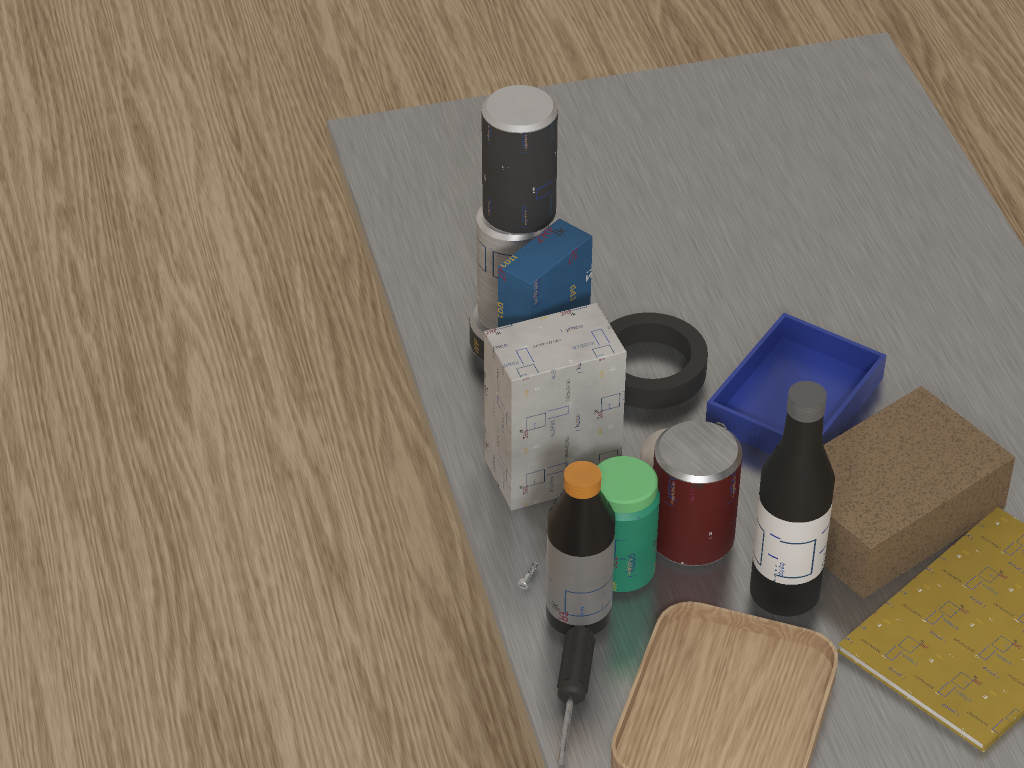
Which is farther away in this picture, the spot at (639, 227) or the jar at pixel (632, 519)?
The spot at (639, 227) is the farther one.
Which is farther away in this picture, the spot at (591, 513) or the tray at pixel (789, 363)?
The tray at pixel (789, 363) is the farther one.
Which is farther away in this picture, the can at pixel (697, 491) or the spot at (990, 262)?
The spot at (990, 262) is the farther one.
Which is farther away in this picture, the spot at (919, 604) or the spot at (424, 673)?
The spot at (424, 673) is the farther one.
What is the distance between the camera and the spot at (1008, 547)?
Maybe 213 cm.
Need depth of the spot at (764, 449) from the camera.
222 cm from the camera.
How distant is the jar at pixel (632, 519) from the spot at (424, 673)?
About 94 cm, straight-line.
